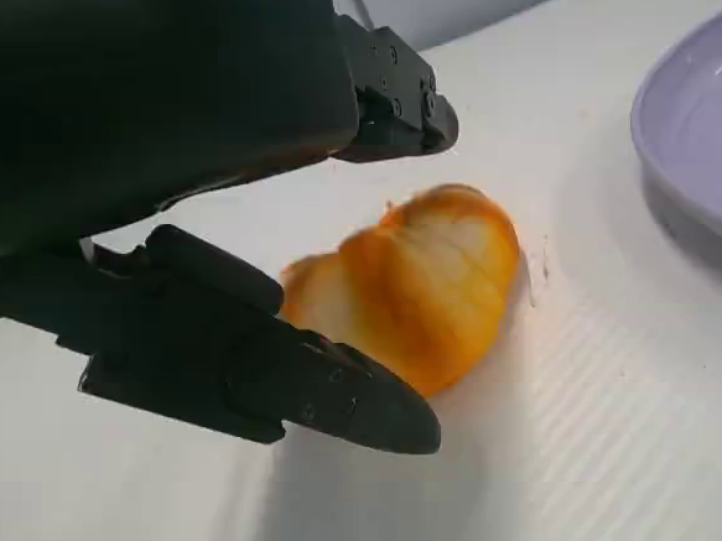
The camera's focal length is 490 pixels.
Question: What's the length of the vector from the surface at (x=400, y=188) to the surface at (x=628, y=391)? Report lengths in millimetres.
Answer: 183 mm

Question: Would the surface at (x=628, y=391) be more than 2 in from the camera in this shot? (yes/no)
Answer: Yes

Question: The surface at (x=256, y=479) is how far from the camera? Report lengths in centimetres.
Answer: 18.8 cm

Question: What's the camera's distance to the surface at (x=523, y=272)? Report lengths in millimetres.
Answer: 205 mm

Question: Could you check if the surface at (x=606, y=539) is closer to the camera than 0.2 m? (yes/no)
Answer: Yes

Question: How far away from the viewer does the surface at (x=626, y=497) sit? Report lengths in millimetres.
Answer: 131 mm

